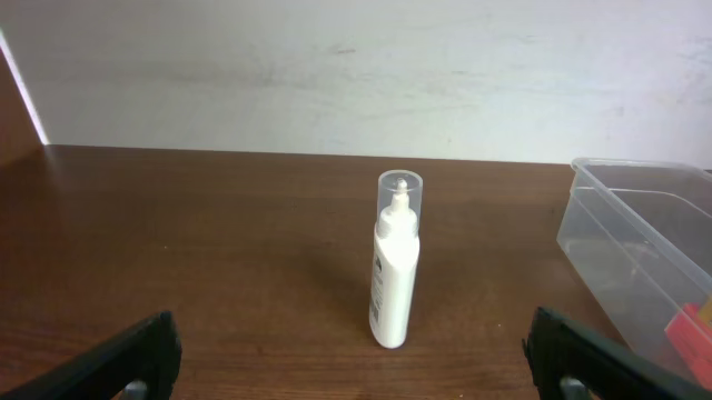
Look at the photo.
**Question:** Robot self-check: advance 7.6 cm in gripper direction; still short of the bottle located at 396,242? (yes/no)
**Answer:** yes

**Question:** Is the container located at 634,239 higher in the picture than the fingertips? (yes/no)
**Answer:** yes

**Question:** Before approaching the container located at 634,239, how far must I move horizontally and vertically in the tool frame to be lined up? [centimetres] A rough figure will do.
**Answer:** 23 cm right, 8 cm down

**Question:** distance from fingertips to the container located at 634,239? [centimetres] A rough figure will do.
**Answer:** 30 cm

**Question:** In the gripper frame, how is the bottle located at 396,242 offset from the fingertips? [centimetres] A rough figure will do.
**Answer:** 3 cm right, 6 cm down, 14 cm forward

